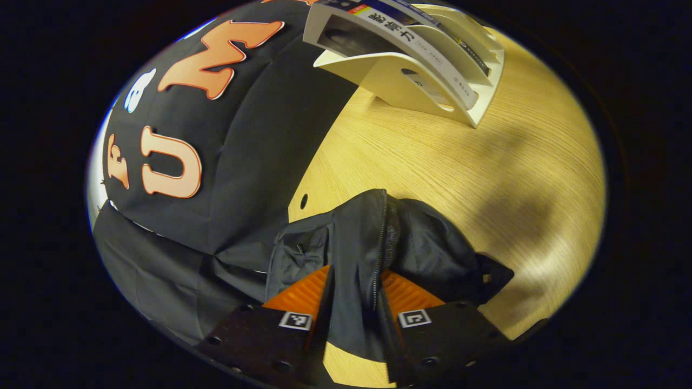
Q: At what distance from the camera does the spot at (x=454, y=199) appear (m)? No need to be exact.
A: About 0.17 m from the camera.
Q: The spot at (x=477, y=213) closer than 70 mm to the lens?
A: no
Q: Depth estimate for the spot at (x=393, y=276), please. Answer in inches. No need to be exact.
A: I'd estimate 4 in.
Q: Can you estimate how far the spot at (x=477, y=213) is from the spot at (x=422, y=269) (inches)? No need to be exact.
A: I'd say 4 in.
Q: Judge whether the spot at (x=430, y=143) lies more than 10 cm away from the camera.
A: yes
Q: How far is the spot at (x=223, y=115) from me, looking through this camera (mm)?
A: I'd estimate 375 mm.
